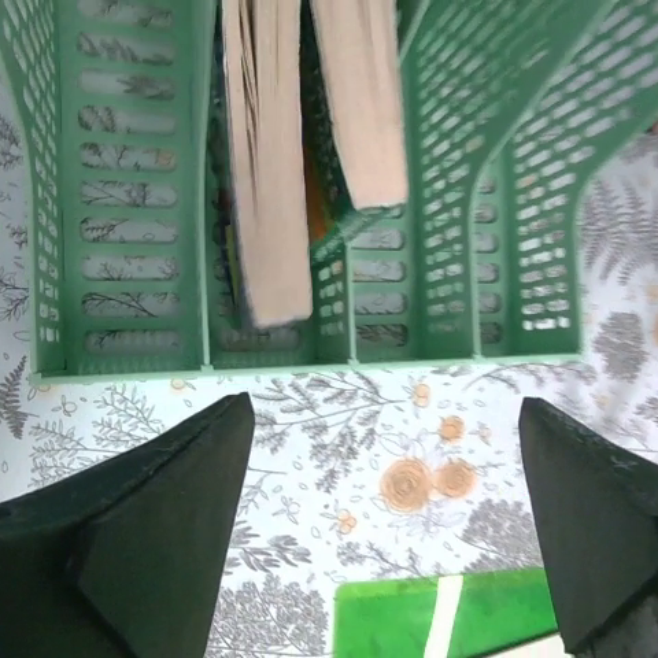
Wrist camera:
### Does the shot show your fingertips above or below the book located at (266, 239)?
Below

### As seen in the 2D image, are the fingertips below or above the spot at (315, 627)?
Above

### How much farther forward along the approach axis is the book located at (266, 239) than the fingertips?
About 3.2 inches

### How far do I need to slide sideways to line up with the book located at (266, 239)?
1.7 inches to the left

